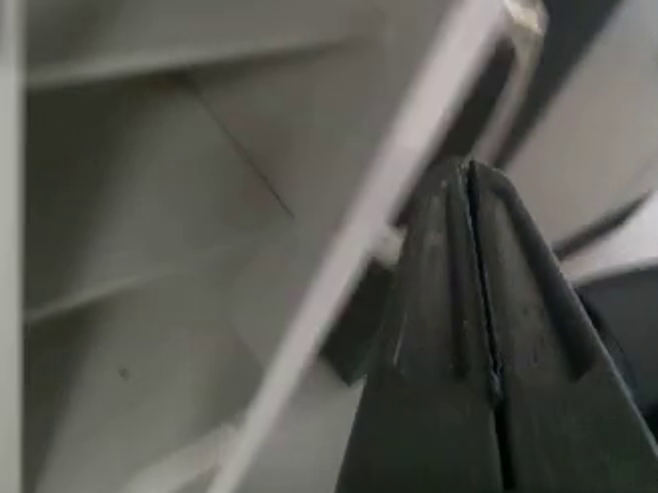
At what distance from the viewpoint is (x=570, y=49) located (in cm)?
54.8

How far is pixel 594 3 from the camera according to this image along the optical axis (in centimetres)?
51.1

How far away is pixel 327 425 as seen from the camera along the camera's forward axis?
1.099m

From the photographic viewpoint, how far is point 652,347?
1.007 ft
